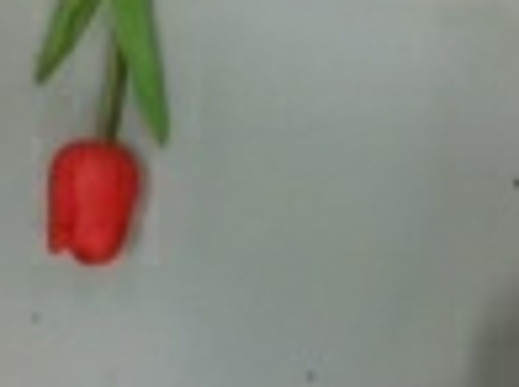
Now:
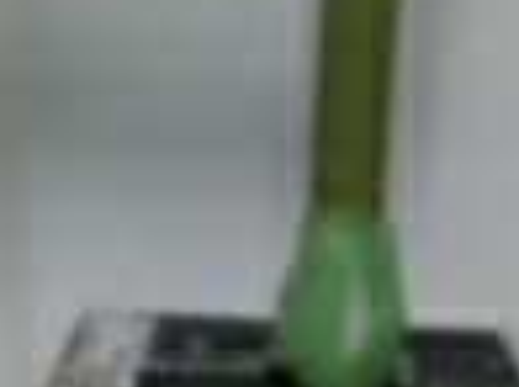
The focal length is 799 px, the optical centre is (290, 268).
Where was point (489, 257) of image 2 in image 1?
[281, 74]
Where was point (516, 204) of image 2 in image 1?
[295, 39]
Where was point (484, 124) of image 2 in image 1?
out of view
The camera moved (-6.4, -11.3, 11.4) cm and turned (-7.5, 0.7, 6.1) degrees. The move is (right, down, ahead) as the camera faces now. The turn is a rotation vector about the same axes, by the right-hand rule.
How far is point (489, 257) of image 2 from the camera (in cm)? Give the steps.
In image 1: (281, 74)
Lens distortion: small
Without the rotation = (281, 74) rotated by (7.5, -0.7, -6.1) degrees = (243, -38)
Shift in y = -38 - 257 = -295 px
Pixels from centre = -38 - 268 = -306 px
Depth = (focal length · move down - pixels from centre · move ahead) / shift = (799 · (-11.3) - (-306) · 11.4) / (-295) = (-9028.7 - (-3488.4)) / (-295) = -5540.3 / (-295) = 18.8 cm
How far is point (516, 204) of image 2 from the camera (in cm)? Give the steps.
In image 1: (295, 39)
Lens distortion: small
Without the rotation = (295, 39) rotated by (7.5, -0.7, -6.1) degrees = (254, -78)
Shift in y = -78 - 204 = -282 px
Pixels from centre = -78 - 268 = -346 px
Depth = (focal length · move down - pixels from centre · move ahead) / shift = (799 · (-11.3) - (-346) · 11.4) / (-282) = (-9028.7 - (-3944.4)) / (-282) = -5084.3 / (-282) = 18.0 cm
